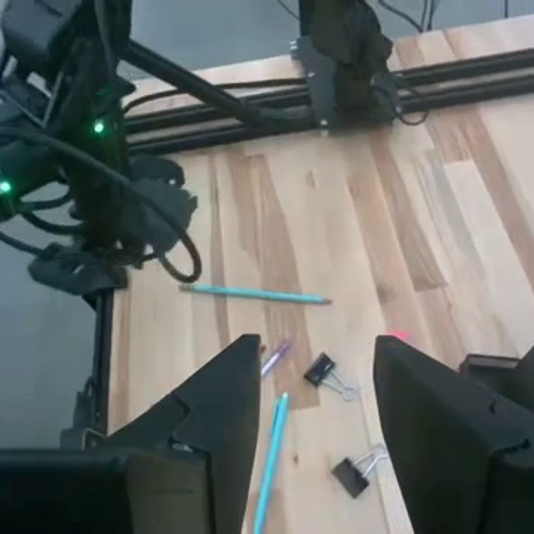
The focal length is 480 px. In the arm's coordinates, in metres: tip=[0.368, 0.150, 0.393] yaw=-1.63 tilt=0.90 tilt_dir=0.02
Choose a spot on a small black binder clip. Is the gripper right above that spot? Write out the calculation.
Small black binder clip: pixel (322, 376)
Going straight down, the gripper lands at: (324, 507)
Offset right in the picture: about 0.004 m
Offset up in the picture: about 0.128 m
Picture right, in the arm's axes = (cos(yaw), sin(yaw)) = (cos(-1.63), sin(-1.63)) = (-0.059, -0.998)
Picture up, in the arm's axes = (-sin(yaw), cos(yaw)) = (0.998, -0.059)
Move = offset right * picture right + offset up * picture up = 0.004 * (-0.059, -0.998) + 0.128 * (0.998, -0.059) = (0.128, -0.012) m
Target = tip + move = (0.368, 0.150) + (0.128, -0.012) = (0.496, 0.138) m
Distance to move = sqrt(0.128^2 + (-0.012)^2) = 0.129 m
Lined up (within 0.02 m)? 0.129 >= 0.02, so no
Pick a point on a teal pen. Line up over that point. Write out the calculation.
Teal pen: pixel (282, 399)
Going straight down, the gripper lands at: (324, 507)
Offset right in the picture: about -0.040 m
Offset up in the picture: about 0.105 m
Picture right, in the arm's axes = (cos(yaw), sin(yaw)) = (cos(-1.63), sin(-1.63)) = (-0.059, -0.998)
Picture up, in the arm's axes = (-sin(yaw), cos(yaw)) = (0.998, -0.059)
Move = offset right * picture right + offset up * picture up = -0.040 * (-0.059, -0.998) + 0.105 * (0.998, -0.059) = (0.107, 0.034) m
Target = tip + move = (0.368, 0.150) + (0.107, 0.034) = (0.475, 0.184) m
Distance to move = sqrt(0.107^2 + 0.034^2) = 0.112 m
Lined up before the move (within 0.02 m)? 0.112 >= 0.02, so no
